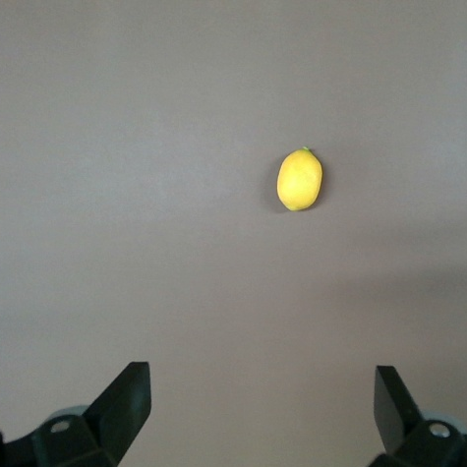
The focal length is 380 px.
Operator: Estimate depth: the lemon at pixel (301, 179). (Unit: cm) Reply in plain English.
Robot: From the lens, the lemon at pixel (301, 179) is about 52.7 cm away.
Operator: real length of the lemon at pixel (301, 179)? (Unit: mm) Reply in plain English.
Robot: Measured end to end, the lemon at pixel (301, 179) is approximately 91 mm.
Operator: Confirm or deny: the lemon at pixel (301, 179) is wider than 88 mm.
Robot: no
